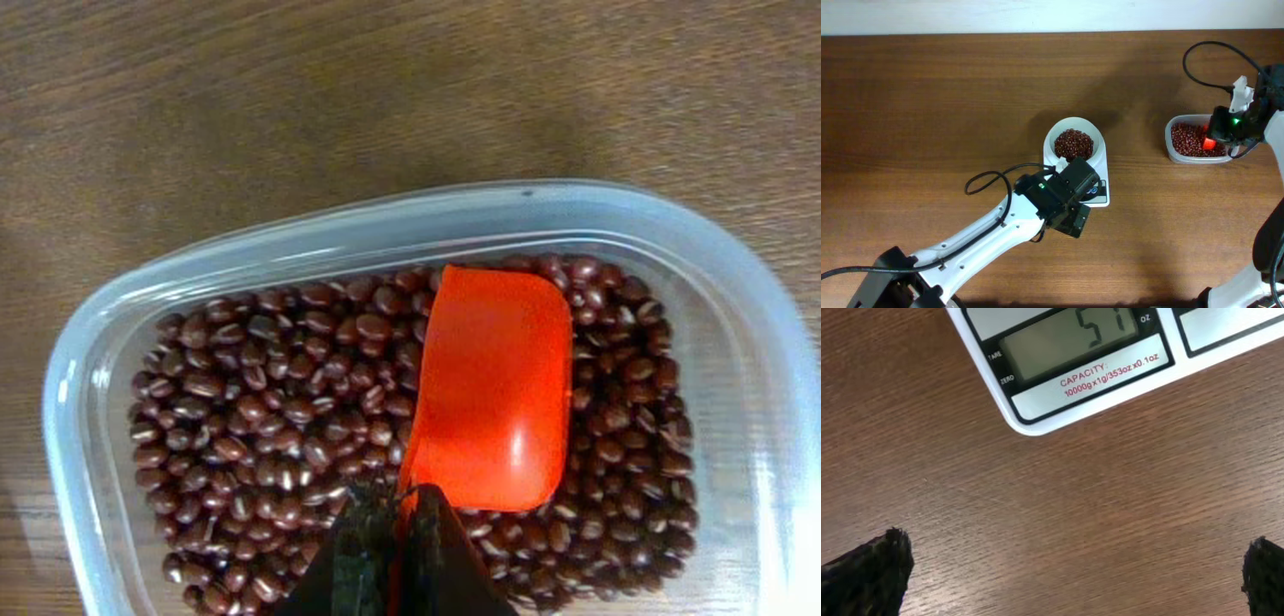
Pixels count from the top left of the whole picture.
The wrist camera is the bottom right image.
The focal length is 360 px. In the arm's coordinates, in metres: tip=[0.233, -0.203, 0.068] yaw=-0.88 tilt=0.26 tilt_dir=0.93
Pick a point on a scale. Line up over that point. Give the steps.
Scale: at (1063, 363)
Spot straight below the gripper: (1092, 468)
Offset right in the image ~ -0.012 m
Offset up in the image ~ 0.050 m
Image right, in the arm's axes = (cos(yaw), sin(yaw)) = (cos(-0.88), sin(-0.88)) = (0.637, -0.771)
Image up, in the arm's axes = (-sin(yaw), cos(yaw)) = (0.771, 0.637)
Move = offset right * image right + offset up * image up = -0.012 * (0.637, -0.771) + 0.050 * (0.771, 0.637) = (0.031, 0.041) m
Goal = tip + move = (0.233, -0.203) + (0.031, 0.041) = (0.264, -0.162) m
Length of the move = sqrt(0.031**2 + 0.041**2) = 0.051 m
Lined up to begin with (within 0.02 m)? 0.051 >= 0.02, so no
